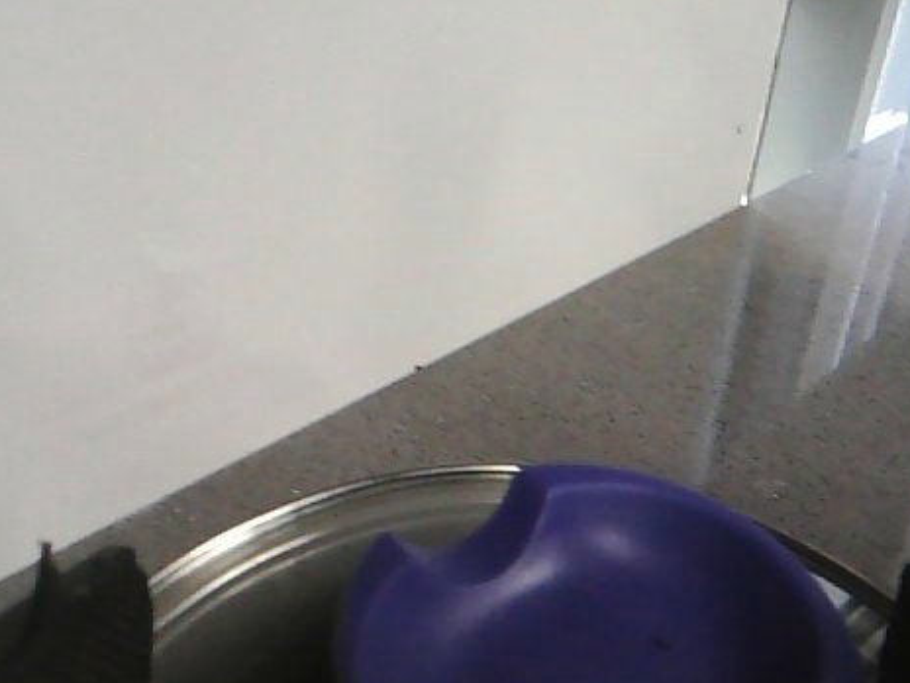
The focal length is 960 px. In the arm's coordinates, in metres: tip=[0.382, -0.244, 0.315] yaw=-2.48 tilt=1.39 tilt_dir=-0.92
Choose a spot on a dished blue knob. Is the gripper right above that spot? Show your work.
Dished blue knob: pixel (644, 627)
Going straight down, the gripper lands at: (522, 636)
Gap right in the picture ≈ 0.015 m
Gap up in the picture ≈ 0.003 m
Picture right, in the arm's axes = (cos(yaw), sin(yaw)) = (cos(-2.48), sin(-2.48)) = (-0.789, -0.614)
Picture up, in the arm's axes = (-sin(yaw), cos(yaw)) = (0.614, -0.789)
Move = gap right * picture right + gap up * picture up = 0.015 * (-0.789, -0.614) + 0.003 * (0.614, -0.789) = (-0.010, -0.012) m
New position = tip + move = (0.382, -0.244) + (-0.010, -0.012) = (0.372, -0.256) m
Length of the move = sqrt((-0.010)^2 + (-0.012)^2) = 0.016 m
Lined up (within 0.02 m)? 0.016 < 0.02, so yes
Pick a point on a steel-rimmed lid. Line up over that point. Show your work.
Steel-rimmed lid: pixel (273, 568)
Going straight down, the gripper lands at: (522, 636)
Gap right in the picture ≈ -0.046 m
Gap up in the picture ≈ 0.058 m
Picture right, in the arm's axes = (cos(yaw), sin(yaw)) = (cos(-2.48), sin(-2.48)) = (-0.789, -0.614)
Picture up, in the arm's axes = (-sin(yaw), cos(yaw)) = (0.614, -0.789)
Move = gap right * picture right + gap up * picture up = -0.046 * (-0.789, -0.614) + 0.058 * (0.614, -0.789) = (0.072, -0.018) m
New position = tip + move = (0.382, -0.244) + (0.072, -0.018) = (0.454, -0.262) m
Length of the move = sqrt(0.072^2 + (-0.018)^2) = 0.074 m
Lined up before moving (within 0.02 m)? 0.074 >= 0.02, so no
